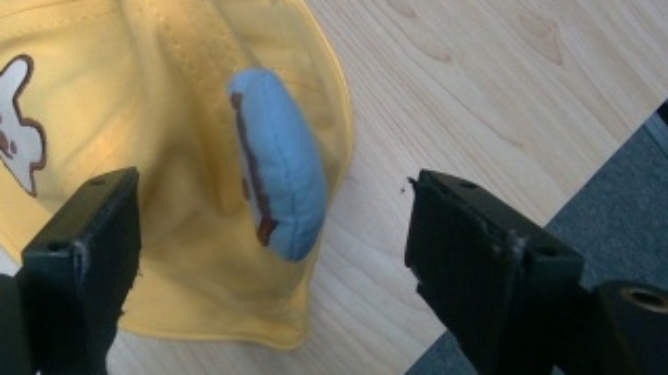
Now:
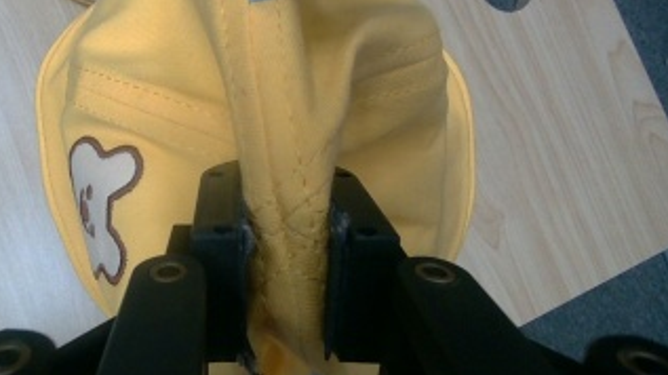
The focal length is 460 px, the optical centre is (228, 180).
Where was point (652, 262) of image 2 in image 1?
[635, 138]
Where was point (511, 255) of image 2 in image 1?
[579, 70]
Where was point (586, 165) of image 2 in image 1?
out of view
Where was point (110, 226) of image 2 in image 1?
moved
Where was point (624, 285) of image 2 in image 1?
[621, 168]
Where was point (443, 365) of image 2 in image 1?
on the gripper
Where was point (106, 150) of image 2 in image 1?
moved
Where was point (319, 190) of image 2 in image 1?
moved
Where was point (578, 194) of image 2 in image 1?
out of view
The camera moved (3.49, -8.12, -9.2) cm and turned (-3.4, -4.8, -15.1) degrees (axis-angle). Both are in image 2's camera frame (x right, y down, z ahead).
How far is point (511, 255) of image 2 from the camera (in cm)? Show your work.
Same point in image 1: (579, 70)
Lens distortion: small
Without the rotation = (579, 70) rotated by (3.4, 4.8, 15.1) degrees = (671, 141)
Parallax in x = 671 - 511 = 160 px
Pixels from centre = 671 - 228 = 443 px
Depth = (focal length * move right - pixels from centre * move ahead) / parallax = (460 * 3.49 - 443 * (-9.2)) / 160 = (1605.4 - (-4075.6)) / 160 = 5681 / 160 = 35.5 cm
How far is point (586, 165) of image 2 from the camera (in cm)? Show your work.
Same point in image 1: out of view, so can't triangulate
Depth by eye ≈ 36.6 cm
